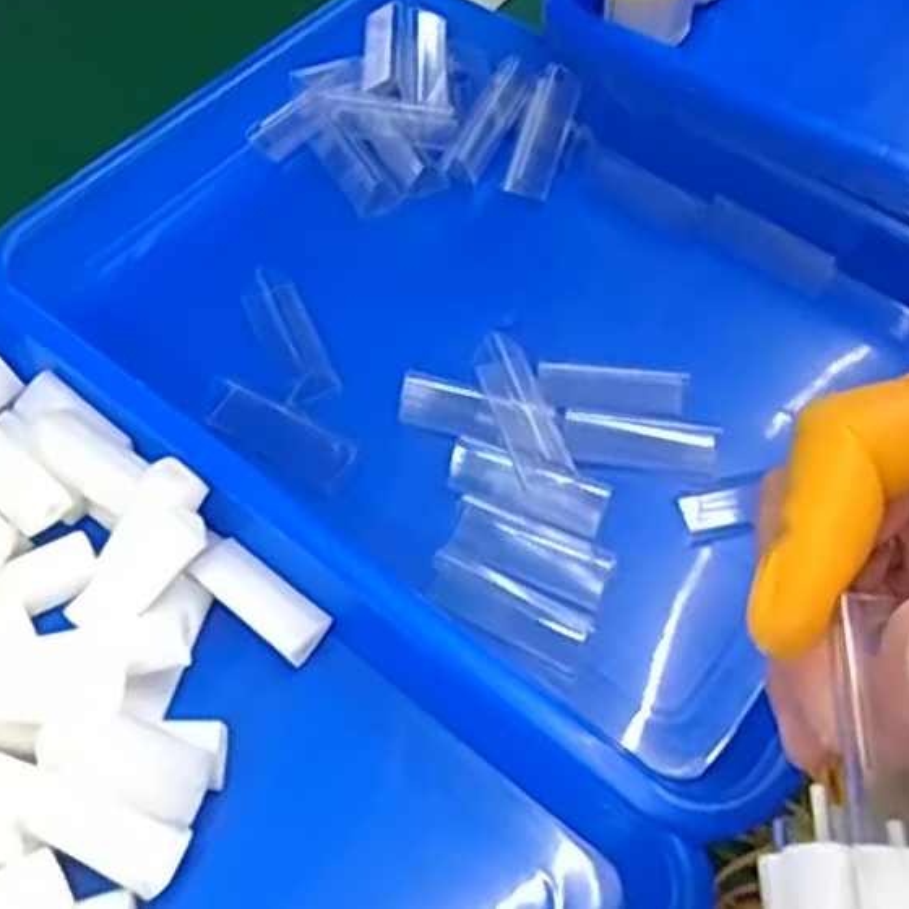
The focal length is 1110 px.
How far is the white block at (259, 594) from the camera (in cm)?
35.1
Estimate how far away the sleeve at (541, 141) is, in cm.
47.1
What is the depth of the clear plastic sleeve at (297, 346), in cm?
40.5
